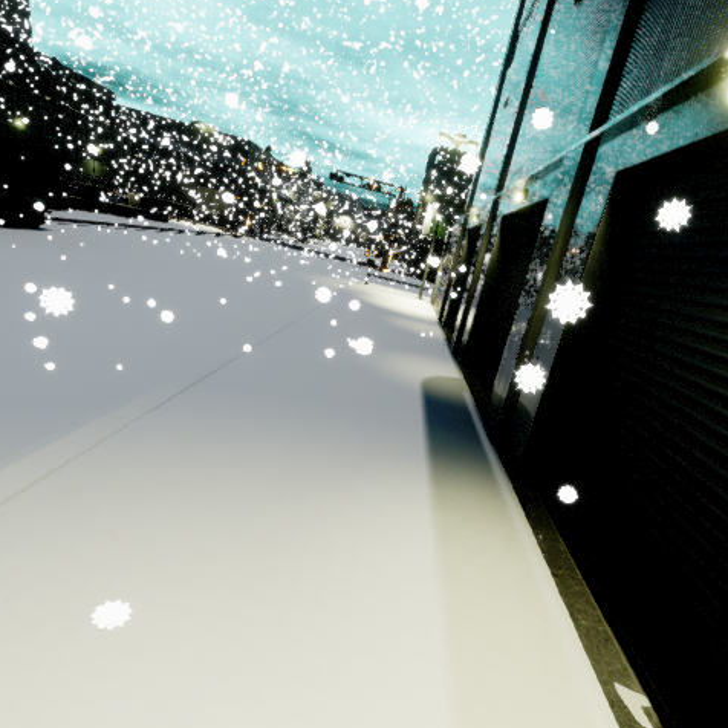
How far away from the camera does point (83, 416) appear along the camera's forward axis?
6.80m

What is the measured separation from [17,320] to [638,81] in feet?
37.0

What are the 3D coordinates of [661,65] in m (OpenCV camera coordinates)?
(3.48, -3.45, 5.59)

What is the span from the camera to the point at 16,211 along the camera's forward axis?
22.3m

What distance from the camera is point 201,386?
8.05 meters

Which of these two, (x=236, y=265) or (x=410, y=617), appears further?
(x=236, y=265)

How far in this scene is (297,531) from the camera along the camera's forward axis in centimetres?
469

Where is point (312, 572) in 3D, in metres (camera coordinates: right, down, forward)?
(-0.42, 1.80, 4.14)

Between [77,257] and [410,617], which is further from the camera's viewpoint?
[77,257]

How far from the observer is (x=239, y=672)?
3102 millimetres

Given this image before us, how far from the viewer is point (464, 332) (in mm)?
15743

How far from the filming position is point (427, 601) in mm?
4033

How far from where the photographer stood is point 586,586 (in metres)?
4.89

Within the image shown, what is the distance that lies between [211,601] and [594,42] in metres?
10.4

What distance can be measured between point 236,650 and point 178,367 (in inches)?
276

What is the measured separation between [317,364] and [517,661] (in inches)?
313

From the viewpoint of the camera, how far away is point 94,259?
1953cm

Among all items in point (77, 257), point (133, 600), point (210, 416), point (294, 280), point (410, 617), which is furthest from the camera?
point (294, 280)

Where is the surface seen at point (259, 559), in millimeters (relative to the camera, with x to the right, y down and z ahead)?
(-874, 1681, 4192)

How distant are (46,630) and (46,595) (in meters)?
0.32

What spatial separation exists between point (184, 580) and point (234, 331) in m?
10.1

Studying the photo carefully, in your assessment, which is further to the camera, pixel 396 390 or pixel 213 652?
pixel 396 390

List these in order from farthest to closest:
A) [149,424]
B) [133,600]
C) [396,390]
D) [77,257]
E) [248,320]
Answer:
[77,257]
[248,320]
[396,390]
[149,424]
[133,600]
